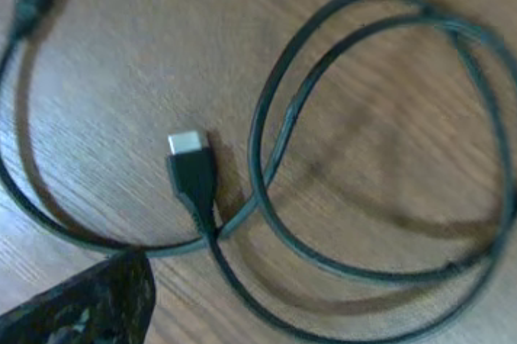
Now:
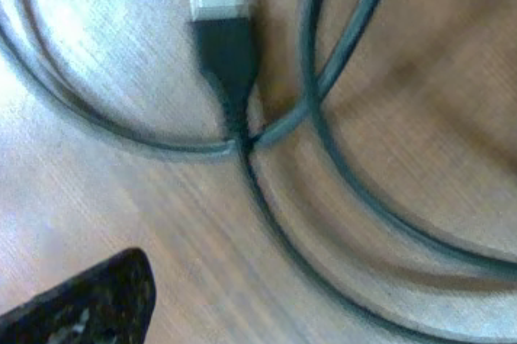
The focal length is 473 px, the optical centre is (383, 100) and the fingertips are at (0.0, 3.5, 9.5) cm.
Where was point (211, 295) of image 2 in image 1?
out of view
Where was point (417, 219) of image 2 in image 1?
[338, 264]
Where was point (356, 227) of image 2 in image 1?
[298, 278]
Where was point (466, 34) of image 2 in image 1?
[348, 139]
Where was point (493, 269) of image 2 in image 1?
[389, 287]
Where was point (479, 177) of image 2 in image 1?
[372, 229]
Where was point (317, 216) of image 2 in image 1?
[267, 280]
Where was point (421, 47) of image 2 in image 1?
[323, 151]
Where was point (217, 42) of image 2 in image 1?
[187, 168]
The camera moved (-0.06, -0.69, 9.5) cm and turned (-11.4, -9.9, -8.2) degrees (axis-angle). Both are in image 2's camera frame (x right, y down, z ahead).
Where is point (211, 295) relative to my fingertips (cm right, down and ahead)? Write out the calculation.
Match in image 1: out of view, so can't triangulate
Estimated depth ≈ 18.6 cm
Right of the camera = (x - centre x) * depth / focal length = (211 - 383) * 18.6 / 473 = -6.8 cm
Down from the camera = (y - centre y) * depth / focal length = (295 - 100) * 18.6 / 473 = 7.7 cm
Offset = (right, down, depth) - fingertips = (-6.8, 7.7, 18.6) - (0.0, 3.5, 9.5) = (-6.8, 4.2, 9.1) cm
Would the fingertips close on that exact spot? no
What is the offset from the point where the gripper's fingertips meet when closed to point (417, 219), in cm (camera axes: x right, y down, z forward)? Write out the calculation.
Match in image 1: (338, 264)
Lens distortion: small
Corrected for the turn = (338, 264) rotated by (11.4, 9.9, 8.2) degrees = (405, 162)
Disparity in y = 162 - 219 = -57 px
Pixels from centre = 162 - 100 = 62 px
Depth = (focal length * move down - pixels from centre * move ahead) / disparity = (473 * (-0.69) - 62 * 9.5) / (-57) = (-326.37 - 589) / (-57) = -915.37 / (-57) = 16.1 cm
Right of the camera = (x - centre x) * depth / focal length = (417 - 383) * 16.1 / 473 = 1.2 cm
Down from the camera = (y - centre y) * depth / focal length = (219 - 100) * 16.1 / 473 = 4.1 cm
Offset = (right, down, depth) - fingertips = (1.2, 4.1, 16.1) - (0.0, 3.5, 9.5) = (1.2, 0.6, 6.6) cm
Would the fingertips close on that exact spot? no
